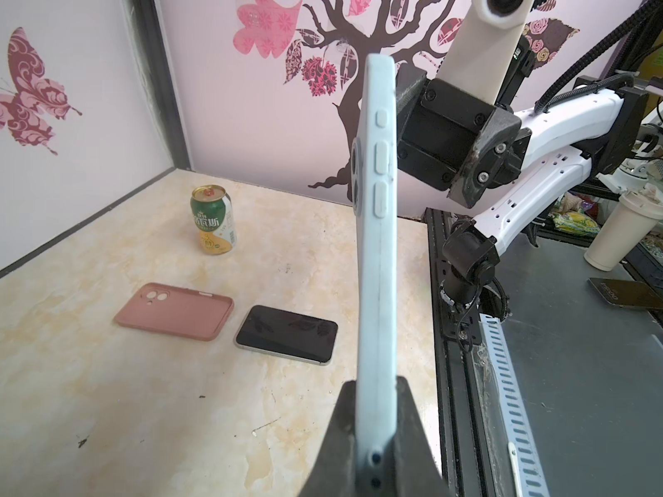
The pink case located at (189, 313) is roughly 80 mm across.
At full length, the pink case located at (189, 313) measures close to 157 mm.
Along its longest axis, the bare phone located at (275, 331) measures 148 mm.
